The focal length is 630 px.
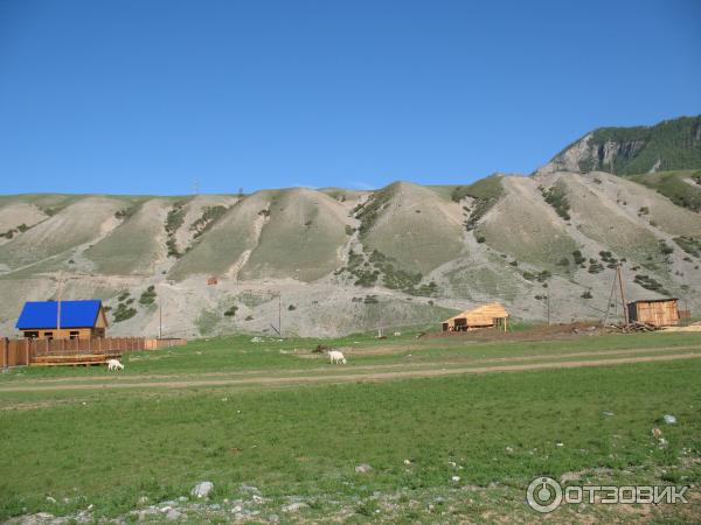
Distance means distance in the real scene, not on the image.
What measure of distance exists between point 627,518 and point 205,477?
8161 millimetres

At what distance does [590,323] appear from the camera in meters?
66.6

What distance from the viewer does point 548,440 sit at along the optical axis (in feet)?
49.6

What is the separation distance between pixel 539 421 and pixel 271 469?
7929mm

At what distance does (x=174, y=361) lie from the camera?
50375 millimetres

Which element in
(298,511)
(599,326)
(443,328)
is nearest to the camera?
(298,511)

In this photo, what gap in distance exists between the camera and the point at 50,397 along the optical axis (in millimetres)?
28469

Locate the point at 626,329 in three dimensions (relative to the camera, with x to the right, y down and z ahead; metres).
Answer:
(27.29, 6.64, 62.09)

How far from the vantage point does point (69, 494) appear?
1259 centimetres

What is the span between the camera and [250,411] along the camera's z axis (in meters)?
21.7

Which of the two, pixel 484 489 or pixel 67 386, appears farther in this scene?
pixel 67 386

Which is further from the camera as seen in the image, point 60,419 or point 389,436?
point 60,419

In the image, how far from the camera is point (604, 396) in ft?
70.6

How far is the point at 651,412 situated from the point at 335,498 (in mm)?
11068

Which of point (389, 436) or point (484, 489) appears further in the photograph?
point (389, 436)

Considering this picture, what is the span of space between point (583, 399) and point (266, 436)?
10.7 m

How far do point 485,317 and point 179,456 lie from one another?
63.8 m

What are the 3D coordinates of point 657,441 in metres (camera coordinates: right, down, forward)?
(6.97, 4.07, 14.28)

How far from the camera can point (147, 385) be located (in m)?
32.8

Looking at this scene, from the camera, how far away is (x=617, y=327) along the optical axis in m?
63.7

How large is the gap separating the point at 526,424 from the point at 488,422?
1.03 m

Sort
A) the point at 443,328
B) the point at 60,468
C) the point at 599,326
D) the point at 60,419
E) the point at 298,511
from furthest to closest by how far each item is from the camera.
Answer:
the point at 443,328, the point at 599,326, the point at 60,419, the point at 60,468, the point at 298,511

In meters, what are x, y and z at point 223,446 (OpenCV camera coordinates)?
(-3.28, 4.76, 16.27)
